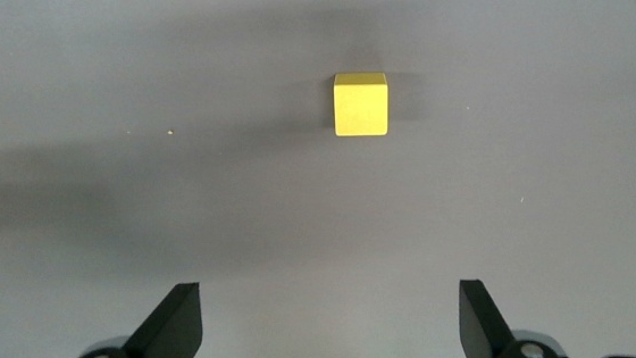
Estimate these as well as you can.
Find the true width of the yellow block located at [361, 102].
~52 mm
